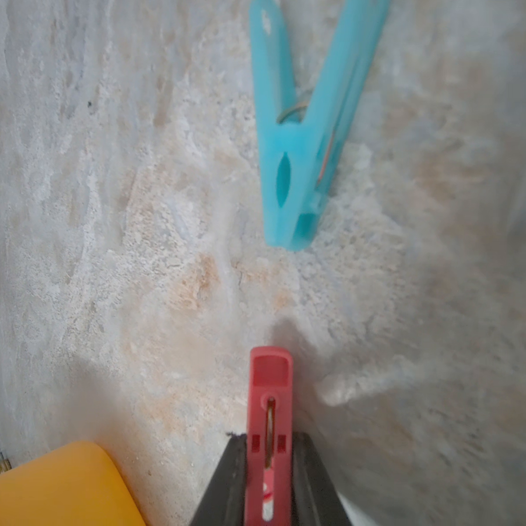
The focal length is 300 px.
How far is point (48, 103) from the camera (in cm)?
17.6
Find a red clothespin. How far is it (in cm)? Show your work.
Pixel: (271, 362)
Edges: (247, 435), (291, 436)
Apparent span = sqrt((291 - 247)**2 + (436 - 435)**2) = 44 px
Physical span ~ 1.2 cm
Distance from the camera = focal length * physical span / apparent span = 300 * 1.2 / 44 = 8.2 cm
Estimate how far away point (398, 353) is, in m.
0.073
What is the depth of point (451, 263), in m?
0.063
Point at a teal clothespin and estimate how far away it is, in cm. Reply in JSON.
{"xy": [300, 143], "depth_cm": 6.7}
